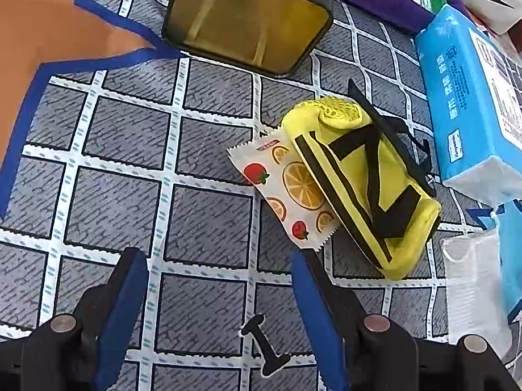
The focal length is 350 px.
If the arm slides the fruit-printed sachet @ (282, 183) to the left in the image, does that move it away from or toward the yellow pouch? Answer: away from
A cursor meant for the fruit-printed sachet @ (282, 183) was placed on the blue tissue pack by mistake. Which direction, as seen in this photo, corrects it: left or right? Answer: left
Is the yellow pouch's pixel column index in the image higher than the blue tissue pack's? Answer: no
